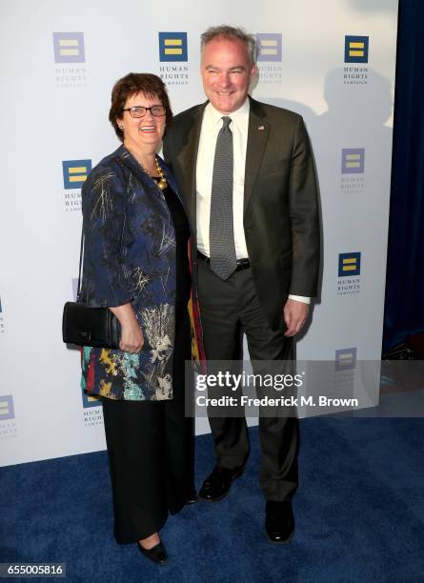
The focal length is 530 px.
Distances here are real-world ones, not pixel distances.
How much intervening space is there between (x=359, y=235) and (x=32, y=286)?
1987 mm

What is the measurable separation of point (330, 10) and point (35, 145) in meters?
1.77

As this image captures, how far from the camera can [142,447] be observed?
2207 mm

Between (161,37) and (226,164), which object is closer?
(226,164)

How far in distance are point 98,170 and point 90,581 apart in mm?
1676

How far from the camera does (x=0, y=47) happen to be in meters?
2.58

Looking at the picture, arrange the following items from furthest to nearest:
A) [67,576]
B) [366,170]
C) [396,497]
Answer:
[366,170] → [396,497] → [67,576]

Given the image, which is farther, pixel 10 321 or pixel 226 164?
pixel 10 321

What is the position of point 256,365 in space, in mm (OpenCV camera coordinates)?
(212, 350, 2514)

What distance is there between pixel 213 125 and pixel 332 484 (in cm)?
193

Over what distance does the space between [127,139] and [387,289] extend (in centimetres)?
278

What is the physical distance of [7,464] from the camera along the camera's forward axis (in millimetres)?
3115

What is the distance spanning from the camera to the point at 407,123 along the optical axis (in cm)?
378

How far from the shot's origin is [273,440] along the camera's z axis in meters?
2.53

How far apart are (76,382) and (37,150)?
4.32 ft

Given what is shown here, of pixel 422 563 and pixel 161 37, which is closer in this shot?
pixel 422 563

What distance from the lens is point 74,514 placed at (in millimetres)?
2633

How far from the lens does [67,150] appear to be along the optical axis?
2.78 m

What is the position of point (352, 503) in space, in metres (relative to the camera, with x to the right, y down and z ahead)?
(0.70, 1.06, 2.66)

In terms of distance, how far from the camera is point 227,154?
7.52 ft

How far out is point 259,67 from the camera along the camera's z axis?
292 cm

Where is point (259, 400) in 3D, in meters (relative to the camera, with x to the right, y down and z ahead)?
(0.23, 0.52, 2.54)

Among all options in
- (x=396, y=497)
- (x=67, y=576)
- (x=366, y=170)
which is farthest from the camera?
(x=366, y=170)
